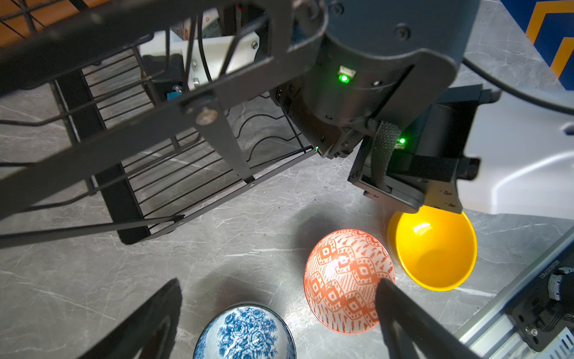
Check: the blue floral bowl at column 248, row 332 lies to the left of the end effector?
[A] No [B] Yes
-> B
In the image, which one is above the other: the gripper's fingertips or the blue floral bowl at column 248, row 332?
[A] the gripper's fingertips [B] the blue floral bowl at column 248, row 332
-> A
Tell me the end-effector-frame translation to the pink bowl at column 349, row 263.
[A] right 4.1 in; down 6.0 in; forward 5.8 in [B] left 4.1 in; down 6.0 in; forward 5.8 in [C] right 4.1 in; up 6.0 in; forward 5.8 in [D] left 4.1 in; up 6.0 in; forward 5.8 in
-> A
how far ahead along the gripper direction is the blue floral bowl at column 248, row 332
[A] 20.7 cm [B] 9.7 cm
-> B
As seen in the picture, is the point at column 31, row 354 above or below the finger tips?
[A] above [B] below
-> B
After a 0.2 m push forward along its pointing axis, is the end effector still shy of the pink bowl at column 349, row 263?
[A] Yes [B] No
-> B
